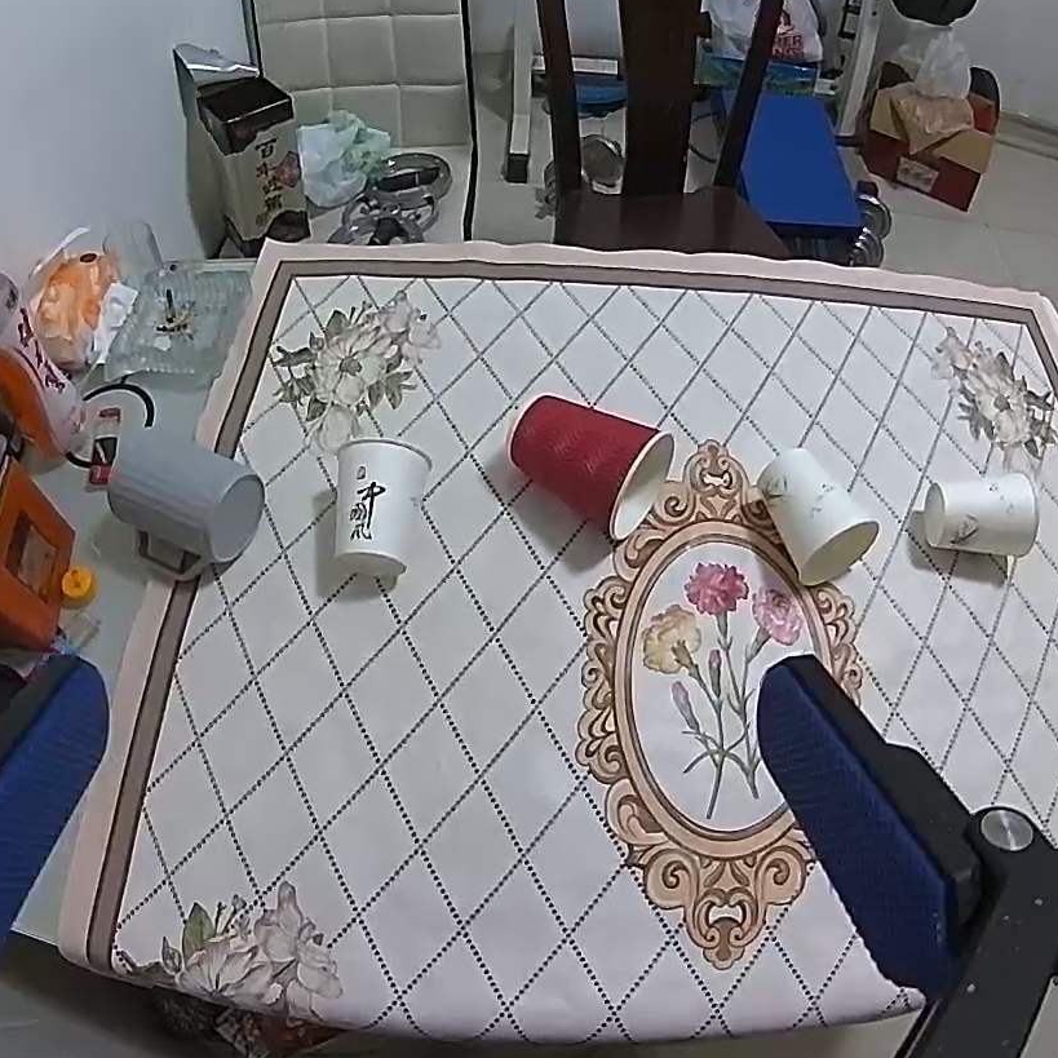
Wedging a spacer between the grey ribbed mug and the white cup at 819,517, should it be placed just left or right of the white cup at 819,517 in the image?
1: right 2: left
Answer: 2
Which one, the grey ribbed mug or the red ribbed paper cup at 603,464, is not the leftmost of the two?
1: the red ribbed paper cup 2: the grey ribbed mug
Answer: 1
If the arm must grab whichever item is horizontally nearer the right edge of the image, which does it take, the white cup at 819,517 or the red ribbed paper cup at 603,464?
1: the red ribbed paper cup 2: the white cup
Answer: 2
